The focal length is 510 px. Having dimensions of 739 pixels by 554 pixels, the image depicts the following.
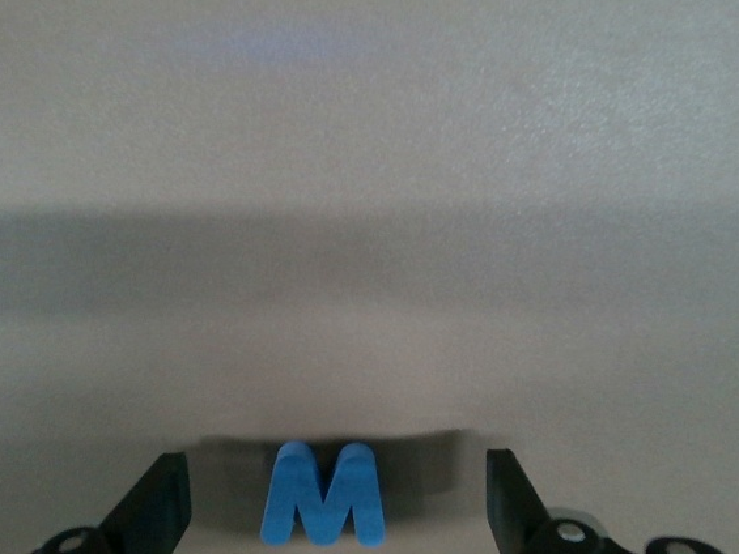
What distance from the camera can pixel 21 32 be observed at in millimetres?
137

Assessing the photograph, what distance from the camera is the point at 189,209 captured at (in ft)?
0.480

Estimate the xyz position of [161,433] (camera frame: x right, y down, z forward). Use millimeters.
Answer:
(-65, 49, 158)

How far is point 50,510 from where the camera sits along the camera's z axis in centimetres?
16.3

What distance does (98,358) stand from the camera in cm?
15.4

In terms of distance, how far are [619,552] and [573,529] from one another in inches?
0.45

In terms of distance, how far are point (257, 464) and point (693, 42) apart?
0.181 meters

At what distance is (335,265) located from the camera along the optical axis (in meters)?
0.150

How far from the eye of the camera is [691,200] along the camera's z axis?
0.149 metres

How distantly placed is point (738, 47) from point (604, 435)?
0.122m

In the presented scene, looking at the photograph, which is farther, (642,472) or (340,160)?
(642,472)

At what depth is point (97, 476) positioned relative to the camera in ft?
0.528

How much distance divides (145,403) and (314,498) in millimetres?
60

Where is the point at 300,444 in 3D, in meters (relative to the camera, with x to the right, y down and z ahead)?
(-0.022, 0.052, 0.158)

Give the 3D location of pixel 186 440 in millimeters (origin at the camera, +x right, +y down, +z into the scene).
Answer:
(-58, 52, 159)

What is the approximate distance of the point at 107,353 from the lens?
153 millimetres

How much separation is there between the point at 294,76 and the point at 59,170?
2.85 inches

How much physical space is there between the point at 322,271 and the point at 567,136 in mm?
81

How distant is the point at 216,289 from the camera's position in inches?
5.93
